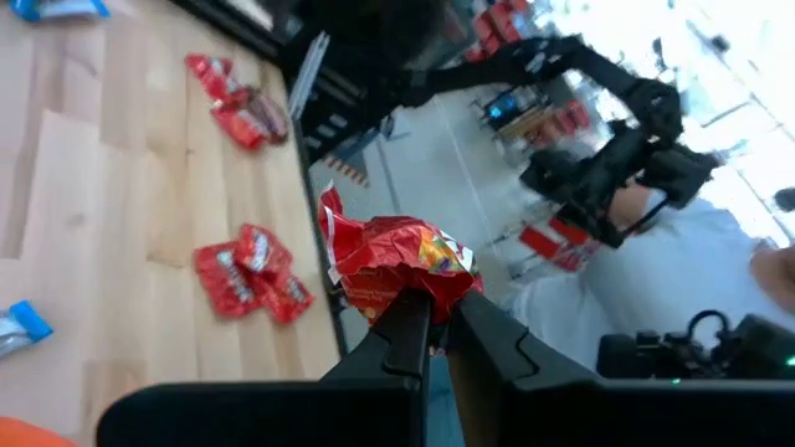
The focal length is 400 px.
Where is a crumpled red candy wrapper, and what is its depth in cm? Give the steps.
Position in the image: (396, 260)
Opposite edges: (330, 261), (473, 283)
Apparent size = sqrt((473 - 330)^2 + (283 - 261)^2) = 145 px
Real size ≈ 3.9 cm
Distance = focal length * real size / apparent size = 400 * 3.9 / 145 = 10.8 cm
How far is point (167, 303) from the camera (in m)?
0.373
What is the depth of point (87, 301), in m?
0.323
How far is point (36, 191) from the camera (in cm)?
33.0
